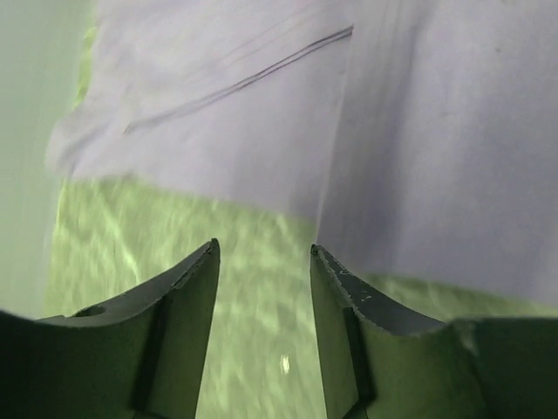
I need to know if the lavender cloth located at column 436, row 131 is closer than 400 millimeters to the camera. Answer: Yes.
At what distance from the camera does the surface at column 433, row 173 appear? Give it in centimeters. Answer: It's 17.8 centimeters away.
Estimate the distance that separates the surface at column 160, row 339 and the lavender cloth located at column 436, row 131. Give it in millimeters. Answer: Roughly 165 millimeters.
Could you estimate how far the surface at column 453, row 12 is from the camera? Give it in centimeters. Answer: I'd estimate 16.7 centimeters.
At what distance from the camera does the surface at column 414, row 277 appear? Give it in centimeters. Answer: Maybe 18.2 centimeters.
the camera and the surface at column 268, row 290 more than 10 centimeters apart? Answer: Yes.
